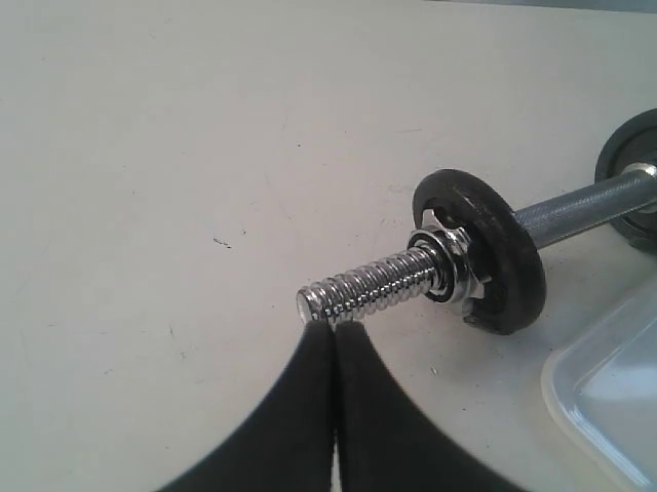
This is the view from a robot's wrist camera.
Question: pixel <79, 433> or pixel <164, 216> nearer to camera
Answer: pixel <79, 433>

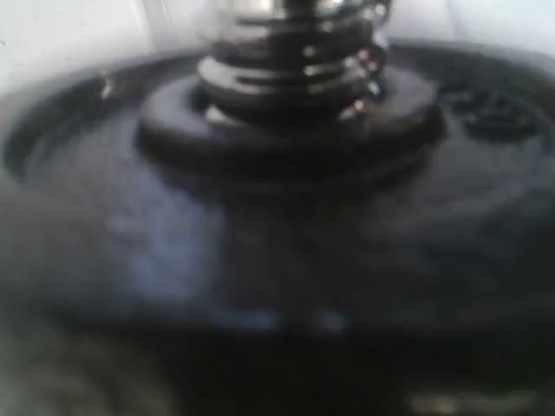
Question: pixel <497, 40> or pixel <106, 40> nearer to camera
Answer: pixel <106, 40>

